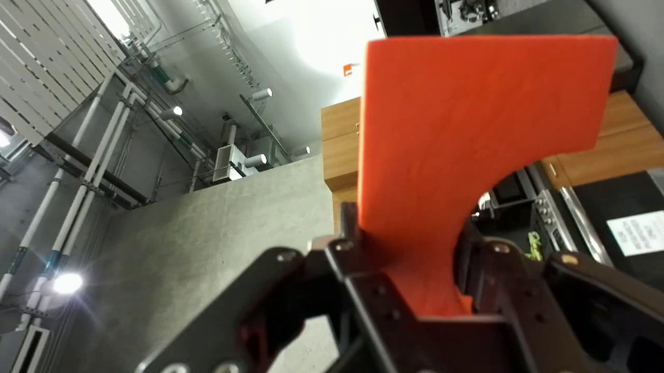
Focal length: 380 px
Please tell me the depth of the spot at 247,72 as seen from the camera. 4.95 m
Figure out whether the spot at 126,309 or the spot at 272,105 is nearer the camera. the spot at 126,309
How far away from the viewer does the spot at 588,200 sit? 2.01 m
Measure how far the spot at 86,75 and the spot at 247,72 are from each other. 2.00 m
